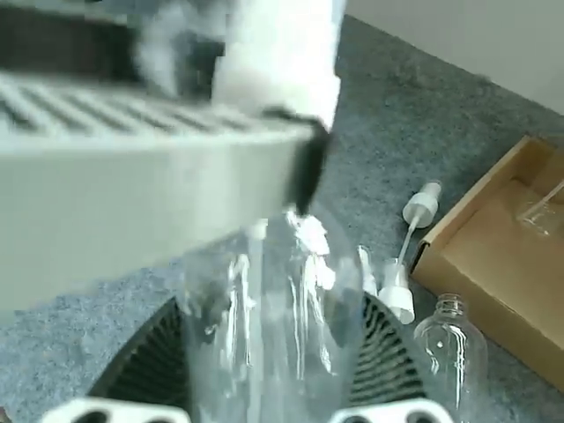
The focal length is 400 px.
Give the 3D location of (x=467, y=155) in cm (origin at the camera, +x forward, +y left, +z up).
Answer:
(36.2, -15.9, 5.1)

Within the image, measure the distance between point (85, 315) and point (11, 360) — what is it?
0.05 meters

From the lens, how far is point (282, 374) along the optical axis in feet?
0.36

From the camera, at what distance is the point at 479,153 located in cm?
36.4

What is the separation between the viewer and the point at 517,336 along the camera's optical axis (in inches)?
9.16

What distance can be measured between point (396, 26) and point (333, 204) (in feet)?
0.96

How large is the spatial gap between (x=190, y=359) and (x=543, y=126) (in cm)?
41.4

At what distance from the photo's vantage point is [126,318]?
0.853 ft

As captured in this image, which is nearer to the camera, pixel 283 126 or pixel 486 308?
pixel 283 126

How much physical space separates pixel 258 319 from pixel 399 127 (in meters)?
0.32

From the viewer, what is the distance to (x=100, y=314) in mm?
261

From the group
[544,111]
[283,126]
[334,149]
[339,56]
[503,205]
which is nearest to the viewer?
[283,126]

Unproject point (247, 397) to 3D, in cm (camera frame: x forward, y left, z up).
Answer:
(10.8, 1.2, -5.0)

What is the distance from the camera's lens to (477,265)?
286 millimetres

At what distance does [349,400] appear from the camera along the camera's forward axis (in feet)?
0.29

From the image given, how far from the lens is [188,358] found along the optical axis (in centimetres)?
10.3

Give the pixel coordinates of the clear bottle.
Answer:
(265, 265)

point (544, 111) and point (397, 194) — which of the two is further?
point (544, 111)
